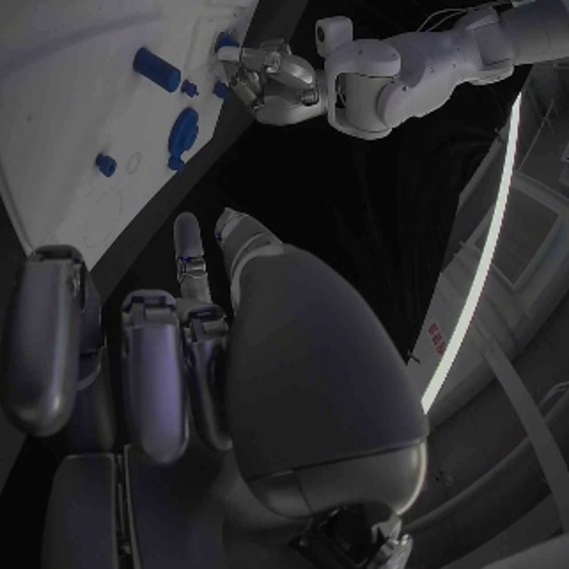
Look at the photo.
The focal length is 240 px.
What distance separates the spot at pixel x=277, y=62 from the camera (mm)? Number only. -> 241
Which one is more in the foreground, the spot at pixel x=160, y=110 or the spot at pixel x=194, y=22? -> spot at pixel x=194, y=22
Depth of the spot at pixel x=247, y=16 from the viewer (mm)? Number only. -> 257
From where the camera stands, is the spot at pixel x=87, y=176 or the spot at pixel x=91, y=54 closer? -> spot at pixel x=91, y=54
